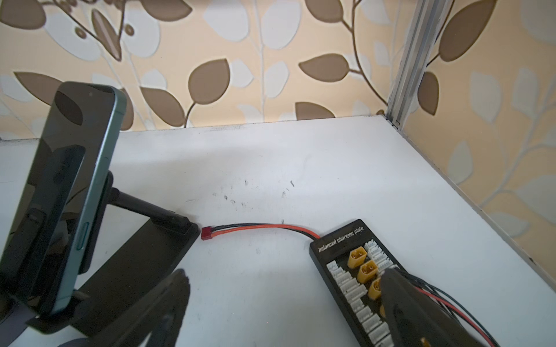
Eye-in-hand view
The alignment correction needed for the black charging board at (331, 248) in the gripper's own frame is 48 mm to the right and 67 mm down.
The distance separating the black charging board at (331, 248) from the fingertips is 116 mm.
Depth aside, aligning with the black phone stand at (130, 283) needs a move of 151 mm to the left and 92 mm down.
